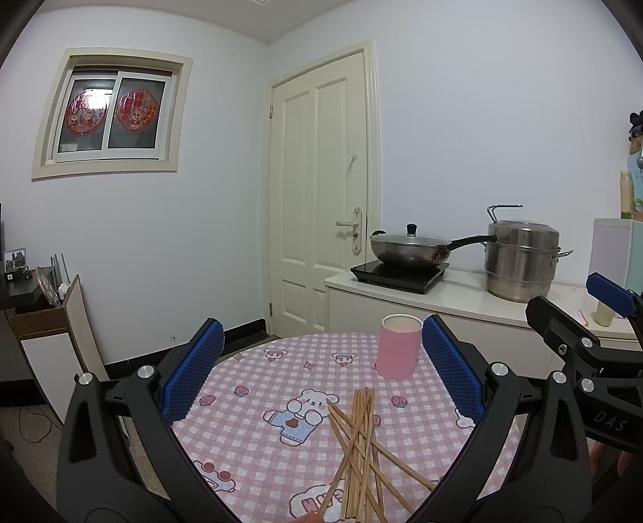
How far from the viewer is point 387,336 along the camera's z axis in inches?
16.34

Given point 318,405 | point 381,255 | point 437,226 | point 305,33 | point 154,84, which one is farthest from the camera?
point 305,33

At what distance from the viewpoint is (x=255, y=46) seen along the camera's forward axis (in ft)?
5.104

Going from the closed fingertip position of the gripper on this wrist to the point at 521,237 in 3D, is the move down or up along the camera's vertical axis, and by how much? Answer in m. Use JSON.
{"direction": "up", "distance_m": 0.064}

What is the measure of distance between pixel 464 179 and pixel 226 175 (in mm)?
1481

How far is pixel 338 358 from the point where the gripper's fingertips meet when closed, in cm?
42.0

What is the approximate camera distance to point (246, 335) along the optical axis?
1848mm

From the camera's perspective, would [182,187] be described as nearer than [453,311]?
No

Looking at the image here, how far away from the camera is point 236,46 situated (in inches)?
56.25

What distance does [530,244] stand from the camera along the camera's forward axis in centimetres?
53.4

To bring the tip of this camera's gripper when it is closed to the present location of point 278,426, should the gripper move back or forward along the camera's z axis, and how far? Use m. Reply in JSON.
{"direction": "forward", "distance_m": 0.166}

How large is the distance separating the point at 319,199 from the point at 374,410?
1.278 m

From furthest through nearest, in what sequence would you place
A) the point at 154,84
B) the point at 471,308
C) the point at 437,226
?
1. the point at 154,84
2. the point at 437,226
3. the point at 471,308

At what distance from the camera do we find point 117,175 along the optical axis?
1.043 meters

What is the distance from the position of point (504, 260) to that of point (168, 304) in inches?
69.68

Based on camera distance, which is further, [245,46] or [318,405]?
[245,46]

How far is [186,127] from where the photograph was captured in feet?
4.343

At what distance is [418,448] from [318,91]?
1739 millimetres

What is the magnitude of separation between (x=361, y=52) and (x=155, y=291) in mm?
1950

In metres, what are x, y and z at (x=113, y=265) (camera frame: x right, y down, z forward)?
(-1.239, 0.104, 1.077)

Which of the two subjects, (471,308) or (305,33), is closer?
(471,308)

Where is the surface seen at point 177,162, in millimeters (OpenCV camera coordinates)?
(-932, -546, 1331)

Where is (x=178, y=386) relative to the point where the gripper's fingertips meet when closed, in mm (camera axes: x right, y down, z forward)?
(-51, 14, -64)

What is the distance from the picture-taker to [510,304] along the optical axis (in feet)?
1.873

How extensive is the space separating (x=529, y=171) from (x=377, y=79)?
0.914 m

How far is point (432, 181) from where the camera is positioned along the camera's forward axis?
3.404 ft

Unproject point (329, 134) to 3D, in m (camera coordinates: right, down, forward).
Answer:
(0.035, -0.673, 1.380)
